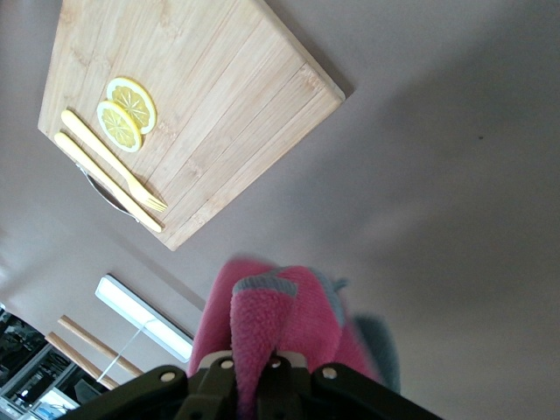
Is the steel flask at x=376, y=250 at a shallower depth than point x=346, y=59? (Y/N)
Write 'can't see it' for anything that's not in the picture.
can't see it
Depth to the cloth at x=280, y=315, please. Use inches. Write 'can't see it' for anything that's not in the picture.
5.2
